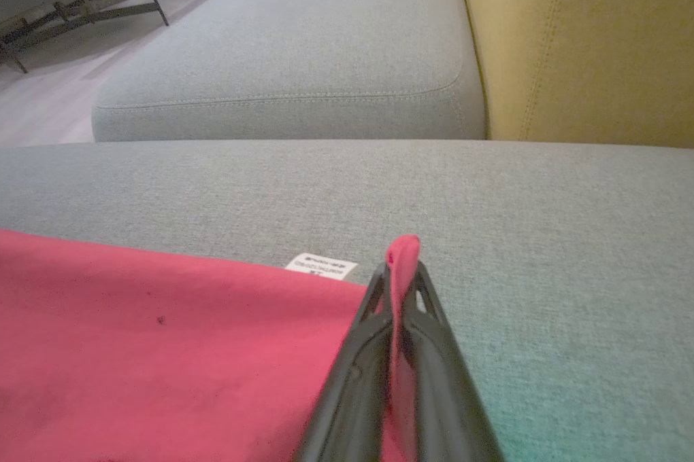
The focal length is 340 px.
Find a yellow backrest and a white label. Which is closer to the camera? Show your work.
Yellow backrest: pixel (665, 60), depth ≈ 28.6 cm
White label: pixel (324, 265), depth ≈ 17.2 cm
Comparison: 17.2 < 28.6
Closer to the camera: white label
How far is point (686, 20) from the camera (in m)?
0.261
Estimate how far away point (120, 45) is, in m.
1.627
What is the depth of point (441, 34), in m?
0.466
